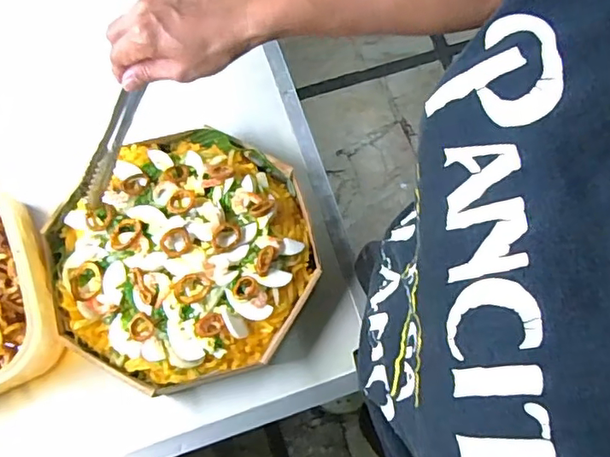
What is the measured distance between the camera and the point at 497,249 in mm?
220

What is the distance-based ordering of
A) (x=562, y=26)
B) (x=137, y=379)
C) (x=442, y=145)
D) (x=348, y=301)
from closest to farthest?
1. (x=562, y=26)
2. (x=442, y=145)
3. (x=137, y=379)
4. (x=348, y=301)

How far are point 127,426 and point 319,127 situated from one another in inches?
39.61

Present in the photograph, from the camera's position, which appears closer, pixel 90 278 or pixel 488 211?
pixel 488 211

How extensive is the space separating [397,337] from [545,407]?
0.12 m

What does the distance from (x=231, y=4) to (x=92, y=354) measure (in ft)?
1.12

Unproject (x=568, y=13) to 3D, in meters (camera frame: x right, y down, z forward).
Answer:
(0.102, -0.083, 0.211)

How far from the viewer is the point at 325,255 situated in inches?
22.61

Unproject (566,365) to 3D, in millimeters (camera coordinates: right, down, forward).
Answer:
(90, 47, 187)

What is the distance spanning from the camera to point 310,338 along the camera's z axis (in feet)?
1.83

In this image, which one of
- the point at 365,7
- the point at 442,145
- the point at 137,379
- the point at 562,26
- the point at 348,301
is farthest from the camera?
the point at 348,301

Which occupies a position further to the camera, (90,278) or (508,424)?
(90,278)

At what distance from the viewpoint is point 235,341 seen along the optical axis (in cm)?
52.1

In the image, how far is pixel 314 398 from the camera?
547 mm

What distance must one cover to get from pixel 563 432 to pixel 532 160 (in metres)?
0.10

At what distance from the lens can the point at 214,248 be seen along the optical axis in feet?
1.71

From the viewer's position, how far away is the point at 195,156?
55.4 cm

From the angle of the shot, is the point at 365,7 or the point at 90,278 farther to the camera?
the point at 90,278

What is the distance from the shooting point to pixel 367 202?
4.383 ft

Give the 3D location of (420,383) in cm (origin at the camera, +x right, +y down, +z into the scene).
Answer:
(5.3, 7.1, 25.0)

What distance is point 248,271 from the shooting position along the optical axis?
519 mm

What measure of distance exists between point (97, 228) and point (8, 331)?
0.14 metres

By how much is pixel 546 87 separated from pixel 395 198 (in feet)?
3.70
